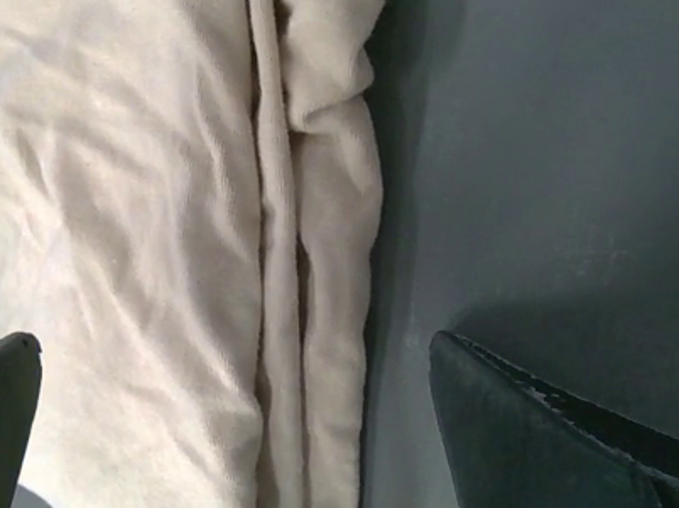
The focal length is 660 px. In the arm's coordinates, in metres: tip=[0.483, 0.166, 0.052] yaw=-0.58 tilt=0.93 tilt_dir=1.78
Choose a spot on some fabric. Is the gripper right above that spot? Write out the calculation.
Fabric: pixel (119, 120)
Spot straight below the gripper: (248, 341)
Offset right in the image ≈ -0.044 m
Offset up in the image ≈ 0.048 m
Image right, in the arm's axes = (cos(yaw), sin(yaw)) = (cos(-0.58), sin(-0.58)) = (0.836, -0.548)
Image up, in the arm's axes = (-sin(yaw), cos(yaw)) = (0.548, 0.836)
Move = offset right * image right + offset up * image up = -0.044 * (0.836, -0.548) + 0.048 * (0.548, 0.836) = (-0.010, 0.064) m
Target = tip + move = (0.483, 0.166) + (-0.010, 0.064) = (0.473, 0.230) m
Distance to move = sqrt((-0.010)^2 + 0.064^2) = 0.065 m
Lined up (within 0.02 m)? 0.065 >= 0.02, so no
